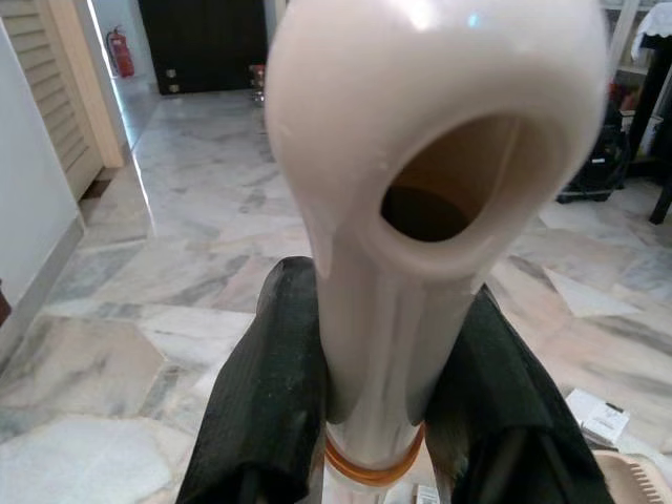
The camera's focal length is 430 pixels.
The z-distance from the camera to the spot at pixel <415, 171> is 6.2 centimeters.
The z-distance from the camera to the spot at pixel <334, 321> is 6.1 centimeters.
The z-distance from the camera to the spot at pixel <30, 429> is 93.1 centimeters.
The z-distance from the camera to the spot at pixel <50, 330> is 118.8 centimeters.
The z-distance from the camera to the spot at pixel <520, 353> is 7.2 centimeters.
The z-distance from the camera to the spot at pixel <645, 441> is 89.0 centimeters.
